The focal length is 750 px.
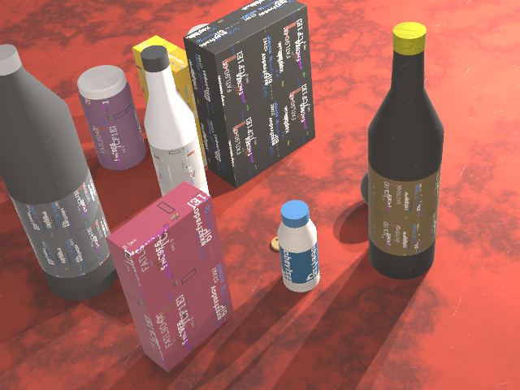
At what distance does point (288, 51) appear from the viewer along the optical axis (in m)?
0.949

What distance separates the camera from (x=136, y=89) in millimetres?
1208

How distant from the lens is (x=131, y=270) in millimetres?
701

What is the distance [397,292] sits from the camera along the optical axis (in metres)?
0.849

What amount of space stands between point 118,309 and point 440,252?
0.382m

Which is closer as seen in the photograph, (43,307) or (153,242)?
(153,242)

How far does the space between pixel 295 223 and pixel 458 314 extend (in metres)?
0.205

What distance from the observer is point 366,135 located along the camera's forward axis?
1064 mm

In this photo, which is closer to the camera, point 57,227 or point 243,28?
point 57,227

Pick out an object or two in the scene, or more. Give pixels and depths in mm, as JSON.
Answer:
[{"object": "jar", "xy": [111, 117], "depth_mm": 992}]

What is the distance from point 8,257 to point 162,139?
0.849 ft

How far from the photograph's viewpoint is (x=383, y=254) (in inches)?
33.38

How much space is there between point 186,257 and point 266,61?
0.305 meters

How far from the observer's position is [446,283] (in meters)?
0.852

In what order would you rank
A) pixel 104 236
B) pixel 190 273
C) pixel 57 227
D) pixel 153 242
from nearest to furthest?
pixel 153 242 < pixel 190 273 < pixel 57 227 < pixel 104 236

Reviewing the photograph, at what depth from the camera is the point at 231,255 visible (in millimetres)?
918

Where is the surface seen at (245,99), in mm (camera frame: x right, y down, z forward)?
(-18, -119, 937)

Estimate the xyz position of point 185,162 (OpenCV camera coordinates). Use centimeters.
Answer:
(-9.0, -4.0, 91.4)
